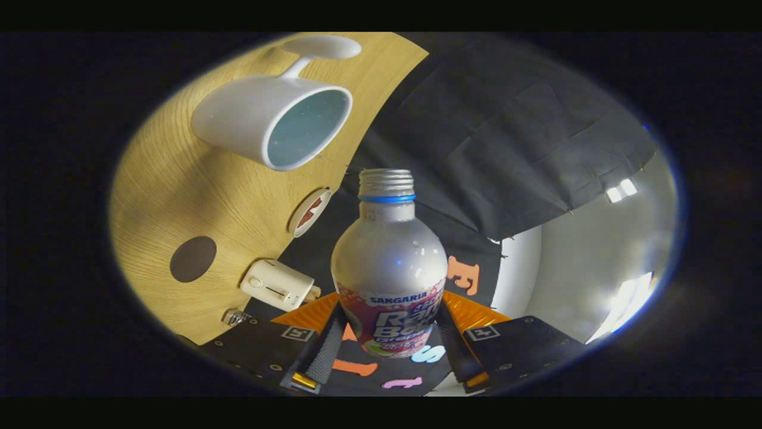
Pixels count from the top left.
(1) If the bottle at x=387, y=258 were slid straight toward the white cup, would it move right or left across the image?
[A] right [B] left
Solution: [B]
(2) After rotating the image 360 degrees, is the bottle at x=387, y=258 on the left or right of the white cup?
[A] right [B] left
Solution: [A]
